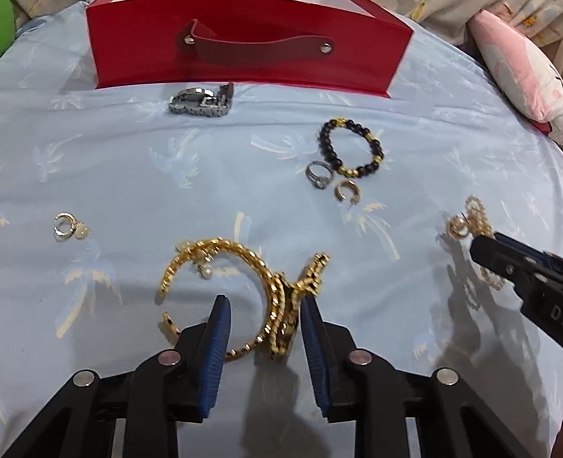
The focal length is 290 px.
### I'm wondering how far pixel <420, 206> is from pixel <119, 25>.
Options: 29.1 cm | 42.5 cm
29.1 cm

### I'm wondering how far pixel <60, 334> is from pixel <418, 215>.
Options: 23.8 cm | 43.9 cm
23.8 cm

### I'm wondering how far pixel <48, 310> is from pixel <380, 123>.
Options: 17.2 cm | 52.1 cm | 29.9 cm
29.9 cm

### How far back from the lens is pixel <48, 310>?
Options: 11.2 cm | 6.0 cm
11.2 cm

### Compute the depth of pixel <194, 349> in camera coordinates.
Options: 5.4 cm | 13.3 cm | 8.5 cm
8.5 cm

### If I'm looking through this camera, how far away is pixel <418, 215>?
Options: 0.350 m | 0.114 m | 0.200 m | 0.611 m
0.200 m

